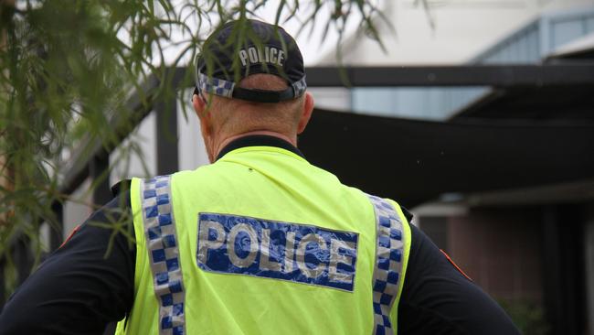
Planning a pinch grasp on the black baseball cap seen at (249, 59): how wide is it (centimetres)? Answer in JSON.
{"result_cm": 17.4}
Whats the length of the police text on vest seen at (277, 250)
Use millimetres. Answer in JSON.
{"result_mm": 261}
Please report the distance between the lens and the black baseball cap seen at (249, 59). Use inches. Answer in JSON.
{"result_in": 103.4}
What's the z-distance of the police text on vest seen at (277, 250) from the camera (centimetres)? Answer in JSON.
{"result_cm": 258.0}
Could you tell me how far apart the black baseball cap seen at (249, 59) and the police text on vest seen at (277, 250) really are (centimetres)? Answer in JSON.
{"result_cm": 32.2}
